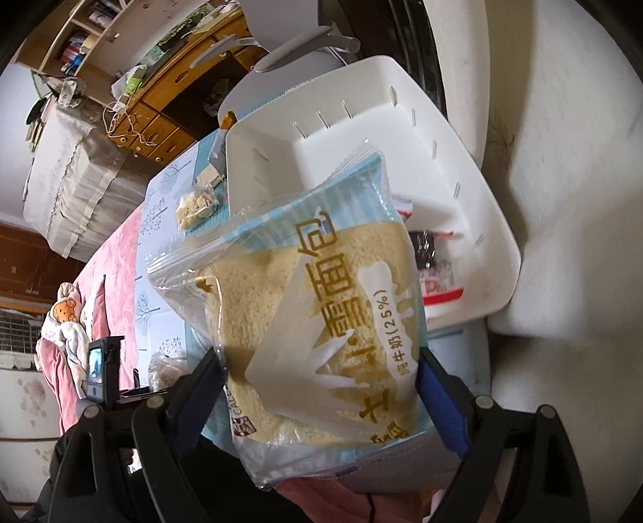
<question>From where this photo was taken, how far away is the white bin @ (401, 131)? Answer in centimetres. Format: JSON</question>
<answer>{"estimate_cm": 30.0}</answer>
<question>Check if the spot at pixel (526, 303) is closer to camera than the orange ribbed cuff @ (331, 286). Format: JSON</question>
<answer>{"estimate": null}</answer>
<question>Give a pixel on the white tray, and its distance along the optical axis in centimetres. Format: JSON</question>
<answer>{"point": [273, 168], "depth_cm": 36.2}</answer>
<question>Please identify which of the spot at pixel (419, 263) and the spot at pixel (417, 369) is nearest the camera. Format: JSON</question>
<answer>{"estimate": "spot at pixel (417, 369)"}</answer>
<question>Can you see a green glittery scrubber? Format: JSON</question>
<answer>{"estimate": false}</answer>
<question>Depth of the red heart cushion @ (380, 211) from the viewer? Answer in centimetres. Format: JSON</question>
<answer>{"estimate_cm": null}</answer>
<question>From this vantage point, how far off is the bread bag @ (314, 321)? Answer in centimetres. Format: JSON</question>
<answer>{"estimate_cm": 9.7}</answer>
